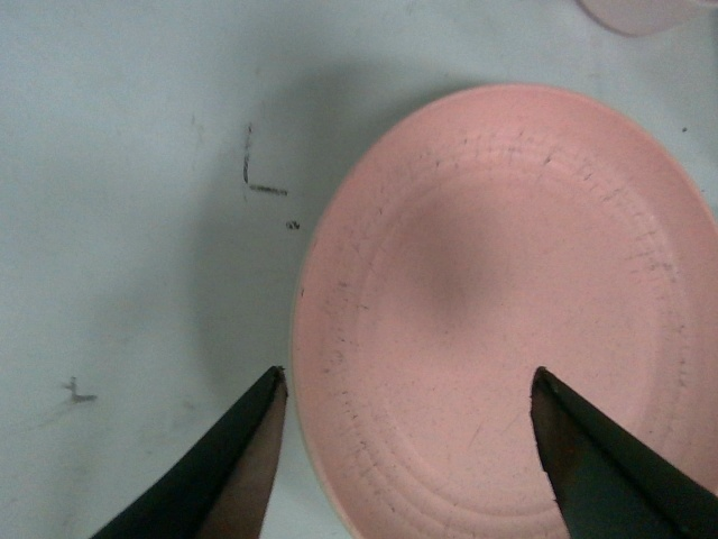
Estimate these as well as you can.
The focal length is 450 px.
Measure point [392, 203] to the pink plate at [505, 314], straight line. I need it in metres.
0.076 metres.

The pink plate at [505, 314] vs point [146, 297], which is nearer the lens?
Point [146, 297].

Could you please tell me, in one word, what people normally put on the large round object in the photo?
Food

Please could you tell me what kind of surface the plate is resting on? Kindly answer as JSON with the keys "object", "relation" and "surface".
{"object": "plate", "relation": "on", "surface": "whitish surface with dark marks"}

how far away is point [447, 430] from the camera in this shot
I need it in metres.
0.192 metres.

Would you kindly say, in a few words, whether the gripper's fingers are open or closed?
Open, with a wide gap

